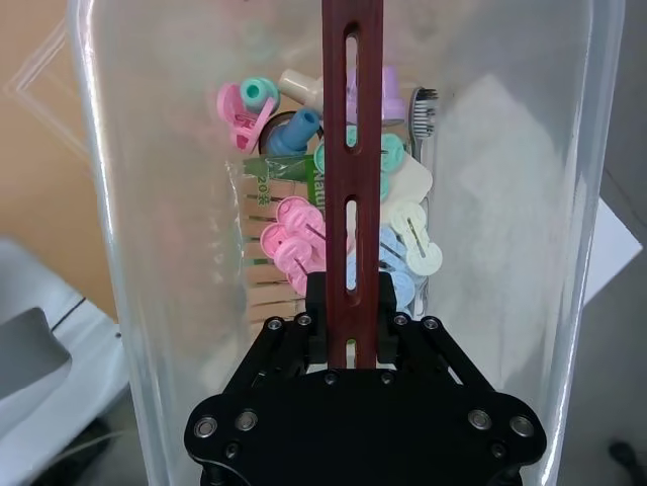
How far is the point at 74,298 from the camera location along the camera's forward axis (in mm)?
629

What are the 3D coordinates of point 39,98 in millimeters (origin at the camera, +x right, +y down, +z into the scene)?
(-320, -165, 447)

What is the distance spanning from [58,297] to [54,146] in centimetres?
27.5

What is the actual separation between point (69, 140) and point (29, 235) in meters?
0.125

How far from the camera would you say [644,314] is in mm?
1103

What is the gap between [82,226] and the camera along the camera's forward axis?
47.7 cm

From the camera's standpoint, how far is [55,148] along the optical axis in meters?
0.458

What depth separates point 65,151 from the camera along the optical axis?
460mm

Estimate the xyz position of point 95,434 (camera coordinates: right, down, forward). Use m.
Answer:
(-0.548, 0.463, 0.952)

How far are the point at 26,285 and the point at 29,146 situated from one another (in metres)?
0.259

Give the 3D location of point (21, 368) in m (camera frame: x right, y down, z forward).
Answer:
(-0.342, 0.142, 0.448)

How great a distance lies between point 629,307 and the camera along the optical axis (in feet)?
3.605

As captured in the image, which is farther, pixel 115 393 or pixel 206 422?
pixel 115 393

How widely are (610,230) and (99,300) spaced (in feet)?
2.126

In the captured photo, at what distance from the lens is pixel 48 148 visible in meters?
0.458

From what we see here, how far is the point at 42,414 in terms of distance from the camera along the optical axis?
74.6cm

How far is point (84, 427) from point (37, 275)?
37.9 centimetres

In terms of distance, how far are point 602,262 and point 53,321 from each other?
2.616 feet

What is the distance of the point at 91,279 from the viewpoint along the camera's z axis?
0.489 meters
